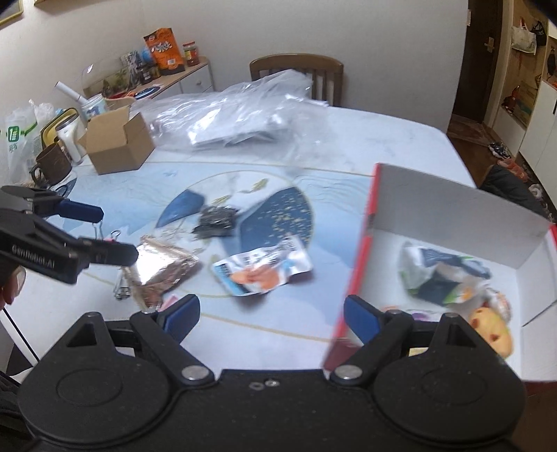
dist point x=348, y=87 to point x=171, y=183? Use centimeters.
About 106.7 cm, straight-line.

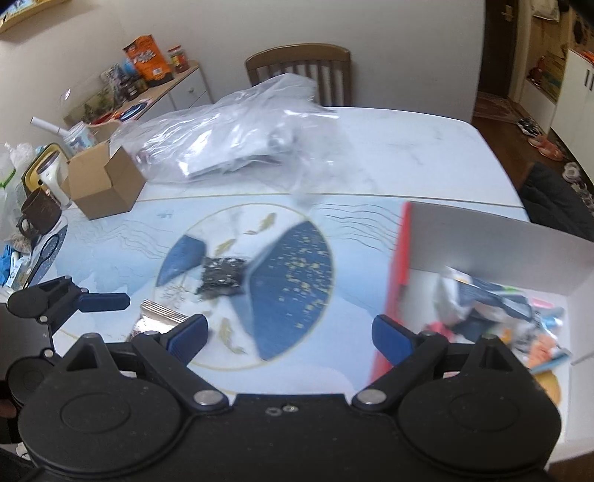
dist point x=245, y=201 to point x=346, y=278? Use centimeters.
About 20.8 cm, straight-line.

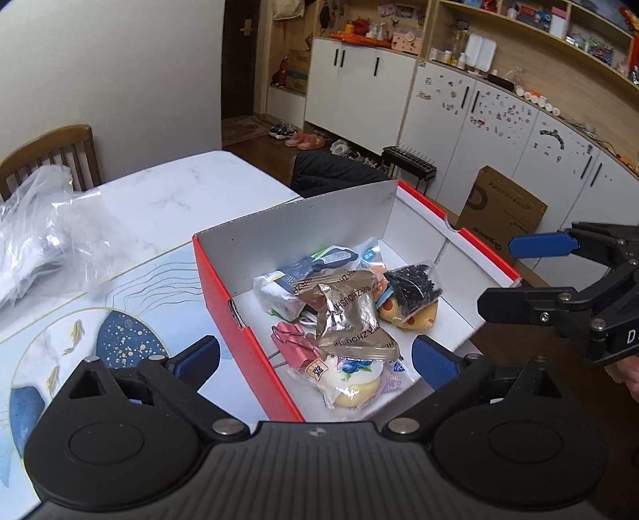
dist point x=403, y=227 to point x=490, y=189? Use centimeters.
About 137.4 cm, straight-line.

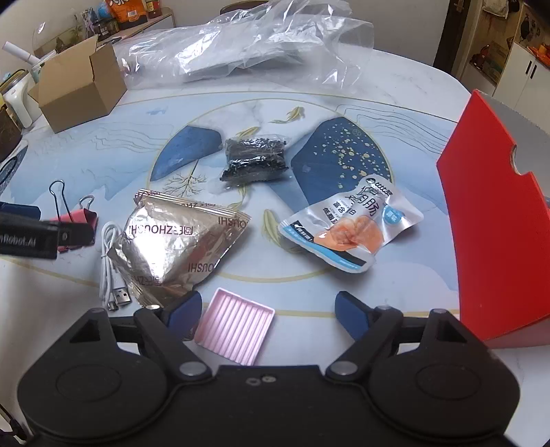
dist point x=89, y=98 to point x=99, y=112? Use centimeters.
About 3.3 cm, straight-line.

